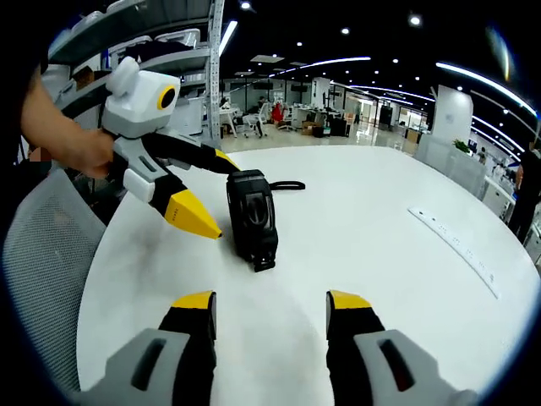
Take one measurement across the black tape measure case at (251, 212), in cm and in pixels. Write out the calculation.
Actual span ≈ 10.8 cm
Opposite edges: (246, 171), (260, 270)
Span in the image = √((260 − 246)² + (270 − 171)²) = 100 px
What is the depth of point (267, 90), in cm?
529.1
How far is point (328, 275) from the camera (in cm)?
18.3
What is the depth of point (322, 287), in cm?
17.1
